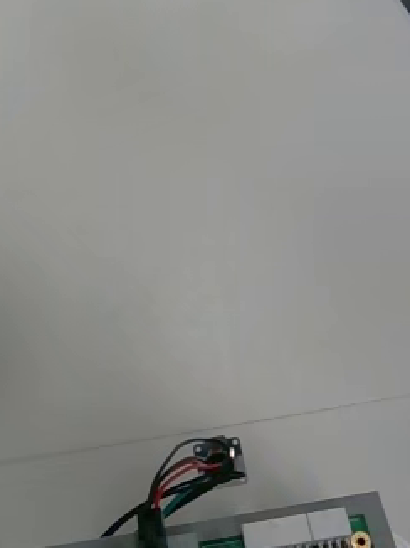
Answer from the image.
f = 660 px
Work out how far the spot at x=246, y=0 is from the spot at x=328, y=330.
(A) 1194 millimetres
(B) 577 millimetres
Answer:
(B)
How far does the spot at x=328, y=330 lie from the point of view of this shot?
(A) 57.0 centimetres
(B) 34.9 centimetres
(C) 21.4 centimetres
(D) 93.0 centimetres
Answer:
(A)
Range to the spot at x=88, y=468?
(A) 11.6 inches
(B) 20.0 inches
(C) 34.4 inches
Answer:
(B)
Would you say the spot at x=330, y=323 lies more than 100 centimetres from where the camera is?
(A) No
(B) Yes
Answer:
(A)
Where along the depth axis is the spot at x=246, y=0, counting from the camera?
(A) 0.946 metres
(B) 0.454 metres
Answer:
(A)
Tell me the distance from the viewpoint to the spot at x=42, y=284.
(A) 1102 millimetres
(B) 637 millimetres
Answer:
(B)
